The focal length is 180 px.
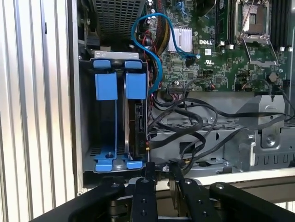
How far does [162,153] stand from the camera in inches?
10.15

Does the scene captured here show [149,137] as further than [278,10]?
No

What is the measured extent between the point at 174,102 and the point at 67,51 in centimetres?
21.0

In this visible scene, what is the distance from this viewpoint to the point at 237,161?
0.245 metres

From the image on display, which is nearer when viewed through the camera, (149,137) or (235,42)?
(149,137)

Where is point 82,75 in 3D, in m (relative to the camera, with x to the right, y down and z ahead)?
(-0.066, -0.038, 0.186)

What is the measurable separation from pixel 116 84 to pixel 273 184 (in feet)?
0.719

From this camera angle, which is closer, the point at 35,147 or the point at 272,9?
the point at 35,147

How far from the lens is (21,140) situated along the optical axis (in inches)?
12.35

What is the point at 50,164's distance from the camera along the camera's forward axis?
326 millimetres

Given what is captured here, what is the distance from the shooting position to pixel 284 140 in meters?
0.299

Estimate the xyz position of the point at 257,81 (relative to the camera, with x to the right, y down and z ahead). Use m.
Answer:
(0.228, -0.066, 0.374)

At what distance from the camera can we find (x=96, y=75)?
180mm

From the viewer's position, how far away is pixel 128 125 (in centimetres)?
19.7

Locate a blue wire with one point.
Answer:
[155,56]

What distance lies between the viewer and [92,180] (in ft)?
0.596

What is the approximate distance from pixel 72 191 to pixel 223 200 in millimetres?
314

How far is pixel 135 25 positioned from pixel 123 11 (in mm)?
21

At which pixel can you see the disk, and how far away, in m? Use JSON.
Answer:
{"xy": [138, 123], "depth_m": 0.197}
